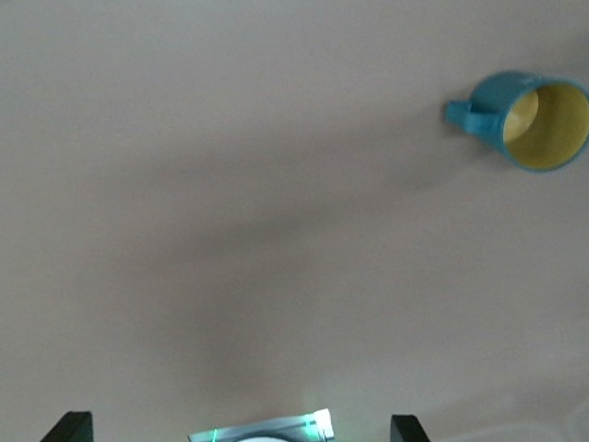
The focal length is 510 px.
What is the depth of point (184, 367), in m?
0.64
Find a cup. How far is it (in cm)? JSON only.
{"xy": [538, 123], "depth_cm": 50.7}
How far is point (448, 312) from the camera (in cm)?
61.5
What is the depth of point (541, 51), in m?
0.50
